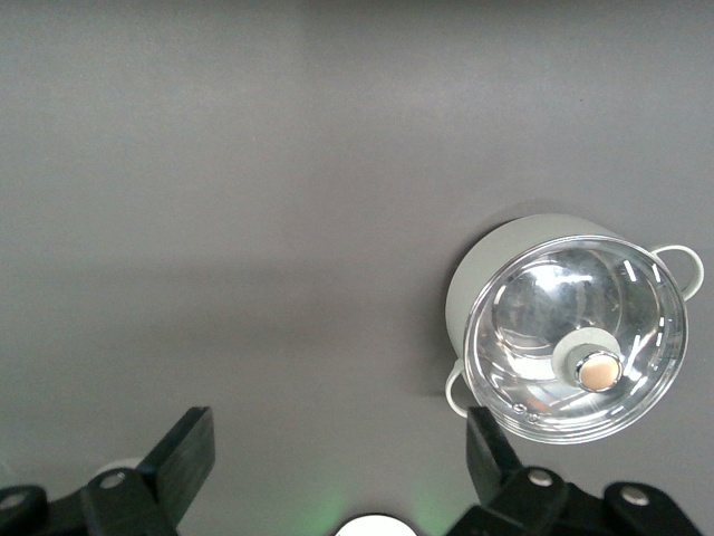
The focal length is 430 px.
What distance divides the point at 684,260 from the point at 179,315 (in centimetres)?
68.6

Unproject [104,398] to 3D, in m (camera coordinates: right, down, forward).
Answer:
(-0.388, 0.195, 0.650)

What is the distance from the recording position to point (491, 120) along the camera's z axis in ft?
1.718

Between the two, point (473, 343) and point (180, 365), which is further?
point (180, 365)

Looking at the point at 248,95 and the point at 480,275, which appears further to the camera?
the point at 248,95

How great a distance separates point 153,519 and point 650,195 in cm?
63.2

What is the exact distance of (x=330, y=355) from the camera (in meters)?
0.620

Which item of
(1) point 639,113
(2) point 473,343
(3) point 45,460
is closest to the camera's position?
(2) point 473,343

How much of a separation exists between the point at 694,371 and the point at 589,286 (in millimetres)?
263

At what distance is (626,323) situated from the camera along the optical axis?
0.506 metres

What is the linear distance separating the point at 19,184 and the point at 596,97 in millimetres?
736

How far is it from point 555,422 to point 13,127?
29.63 inches

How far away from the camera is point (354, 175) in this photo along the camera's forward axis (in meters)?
0.547

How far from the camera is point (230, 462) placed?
678 mm

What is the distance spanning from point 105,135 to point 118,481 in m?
0.552

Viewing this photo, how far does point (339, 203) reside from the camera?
1.829 ft

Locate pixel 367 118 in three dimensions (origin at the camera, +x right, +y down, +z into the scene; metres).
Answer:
(0.009, -0.184, 0.527)

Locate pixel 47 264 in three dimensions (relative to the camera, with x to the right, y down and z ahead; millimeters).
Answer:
(-431, -8, 590)

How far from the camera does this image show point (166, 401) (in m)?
0.649

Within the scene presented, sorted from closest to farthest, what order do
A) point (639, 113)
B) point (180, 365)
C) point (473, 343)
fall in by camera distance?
point (473, 343), point (639, 113), point (180, 365)

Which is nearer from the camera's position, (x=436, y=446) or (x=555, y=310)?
(x=555, y=310)

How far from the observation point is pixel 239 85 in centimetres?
51.9

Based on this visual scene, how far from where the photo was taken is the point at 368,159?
54.0cm
